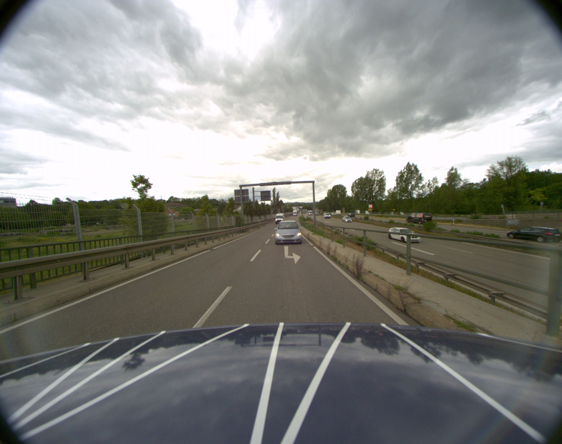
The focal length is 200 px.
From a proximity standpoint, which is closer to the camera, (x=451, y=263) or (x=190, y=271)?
(x=190, y=271)

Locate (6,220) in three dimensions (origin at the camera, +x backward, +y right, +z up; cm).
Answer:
(-444, -619, 9)

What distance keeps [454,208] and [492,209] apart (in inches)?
352

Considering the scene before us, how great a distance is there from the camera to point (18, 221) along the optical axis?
459 centimetres

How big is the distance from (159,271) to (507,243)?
26394 millimetres

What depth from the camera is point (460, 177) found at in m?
55.1

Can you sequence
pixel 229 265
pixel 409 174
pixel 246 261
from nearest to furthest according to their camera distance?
pixel 229 265 < pixel 246 261 < pixel 409 174

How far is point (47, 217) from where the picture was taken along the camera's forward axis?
5204 mm

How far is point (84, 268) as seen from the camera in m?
5.07

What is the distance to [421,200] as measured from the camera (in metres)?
69.5

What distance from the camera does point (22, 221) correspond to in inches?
184

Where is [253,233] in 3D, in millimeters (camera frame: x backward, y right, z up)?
(-25267, -3647, -1207)

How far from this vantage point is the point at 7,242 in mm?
4406

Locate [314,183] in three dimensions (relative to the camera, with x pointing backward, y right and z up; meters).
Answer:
(-29.69, 4.94, 6.04)

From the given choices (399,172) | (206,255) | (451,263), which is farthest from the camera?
(399,172)

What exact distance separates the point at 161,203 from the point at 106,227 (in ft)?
16.0

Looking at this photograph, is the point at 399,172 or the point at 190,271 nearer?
the point at 190,271

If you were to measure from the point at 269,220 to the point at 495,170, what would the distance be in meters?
52.3

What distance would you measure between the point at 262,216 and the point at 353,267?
136 feet

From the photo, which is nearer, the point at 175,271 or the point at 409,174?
the point at 175,271

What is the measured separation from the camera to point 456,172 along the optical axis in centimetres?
5535

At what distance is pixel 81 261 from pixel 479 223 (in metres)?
49.5

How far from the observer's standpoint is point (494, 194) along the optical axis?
2031 inches
